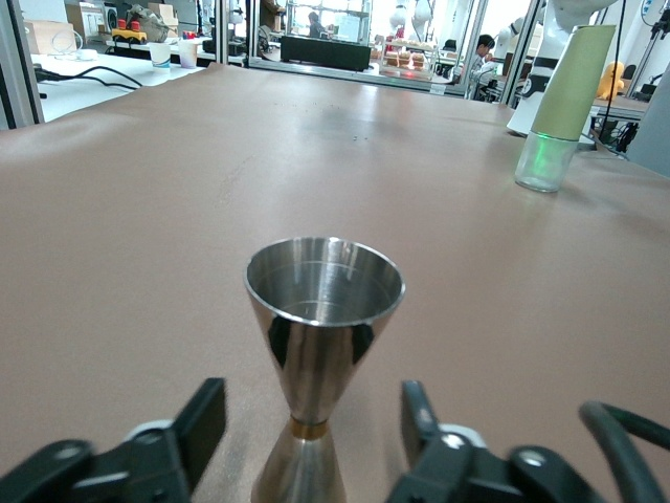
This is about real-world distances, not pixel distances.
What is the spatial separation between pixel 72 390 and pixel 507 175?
0.686 m

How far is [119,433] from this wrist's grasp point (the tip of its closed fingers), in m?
0.102

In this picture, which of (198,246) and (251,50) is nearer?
(198,246)

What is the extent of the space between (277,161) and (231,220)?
220mm

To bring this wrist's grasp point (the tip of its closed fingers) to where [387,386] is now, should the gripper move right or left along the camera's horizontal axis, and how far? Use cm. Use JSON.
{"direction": "right", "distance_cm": 4.0}

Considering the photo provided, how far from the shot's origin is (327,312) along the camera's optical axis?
0.142 meters

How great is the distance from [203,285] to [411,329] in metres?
0.159

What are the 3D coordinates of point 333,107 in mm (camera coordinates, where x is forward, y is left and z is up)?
(1091, 13, 400)

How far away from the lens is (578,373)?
0.272 meters

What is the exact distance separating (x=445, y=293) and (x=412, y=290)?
2.8cm

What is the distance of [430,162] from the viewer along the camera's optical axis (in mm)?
709

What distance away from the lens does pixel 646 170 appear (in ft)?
2.926

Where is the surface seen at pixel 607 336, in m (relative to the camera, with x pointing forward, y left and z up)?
(0.314, -0.210, -0.063)

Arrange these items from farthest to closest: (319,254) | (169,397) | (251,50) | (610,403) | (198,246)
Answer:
(251,50) → (198,246) → (610,403) → (169,397) → (319,254)

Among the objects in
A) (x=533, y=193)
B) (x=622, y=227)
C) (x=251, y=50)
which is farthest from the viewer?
(x=251, y=50)

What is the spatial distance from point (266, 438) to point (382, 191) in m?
0.402

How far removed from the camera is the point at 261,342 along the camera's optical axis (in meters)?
0.262

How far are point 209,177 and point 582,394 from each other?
17.61 inches

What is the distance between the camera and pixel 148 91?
960 millimetres

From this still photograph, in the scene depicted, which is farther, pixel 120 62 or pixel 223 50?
pixel 223 50

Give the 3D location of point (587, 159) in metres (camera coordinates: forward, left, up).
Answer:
(0.904, -0.561, 0.216)

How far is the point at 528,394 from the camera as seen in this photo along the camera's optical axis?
250 millimetres

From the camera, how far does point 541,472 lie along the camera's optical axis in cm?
9.7

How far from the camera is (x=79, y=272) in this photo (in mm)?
300

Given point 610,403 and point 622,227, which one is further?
point 622,227

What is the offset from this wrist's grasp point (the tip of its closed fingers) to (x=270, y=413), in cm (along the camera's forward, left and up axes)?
(5.1, 2.6, -2.1)

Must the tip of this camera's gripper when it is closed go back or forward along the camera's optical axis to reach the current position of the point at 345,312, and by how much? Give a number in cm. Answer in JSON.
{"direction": "back", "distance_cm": 2.5}
